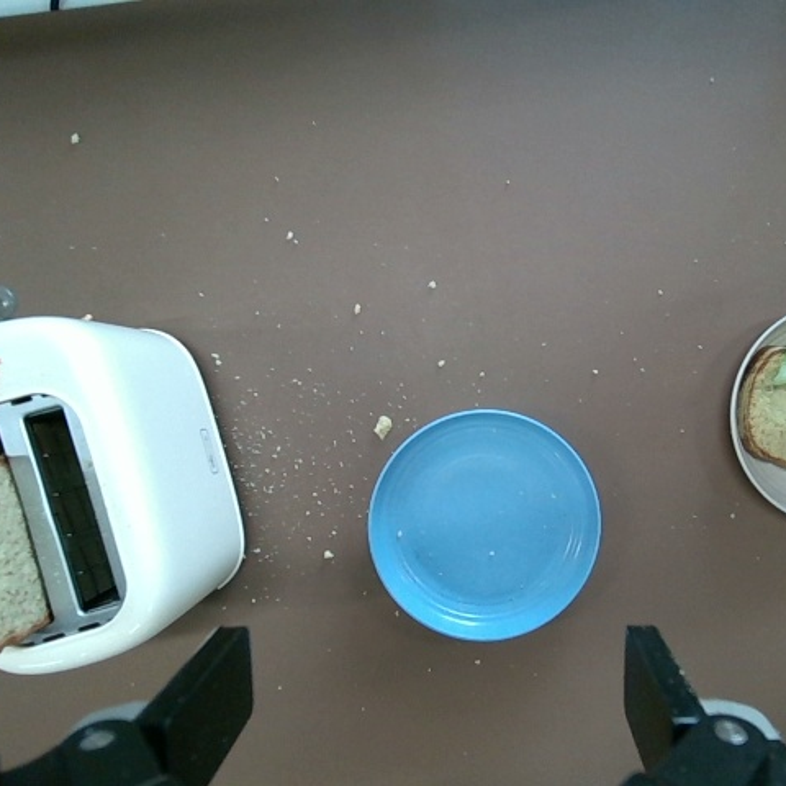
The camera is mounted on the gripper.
Question: Tell me the gap between the fingertips and the bread slice at (0, 606). Answer in inches. No need to be exact. Digits only.
Answer: 13

Question: how far ahead along the gripper direction is the toaster at (94, 408)
Answer in inches. No need to be exact. Digits only.
Answer: 9

Question: From the wrist camera view, is the toaster at (94, 408) on the gripper's left side? (yes/no)
Answer: Yes

Question: To grab the blue plate at (483, 508), do I steer left or right?
Answer: right

Question: What's the distance to the blue plate at (483, 508) from the camera position (inches)? No need to be exact. Digits only.
Answer: 22

